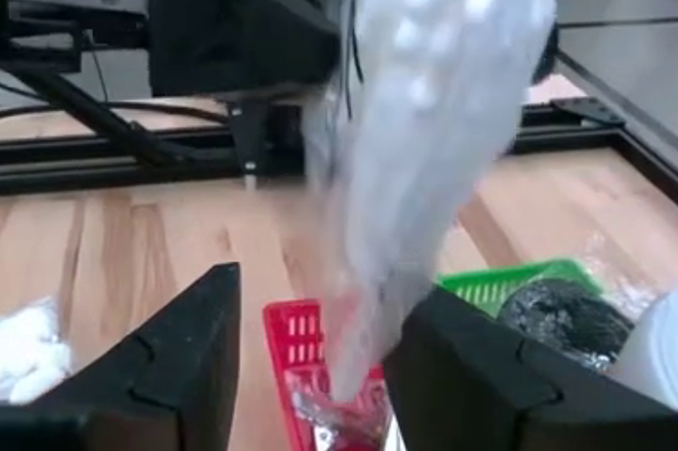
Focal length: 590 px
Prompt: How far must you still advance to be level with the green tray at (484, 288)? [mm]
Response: 277 mm ahead.

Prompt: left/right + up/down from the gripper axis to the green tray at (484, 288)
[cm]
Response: It's 15.6 cm to the right and 16.5 cm down in the gripper's frame.

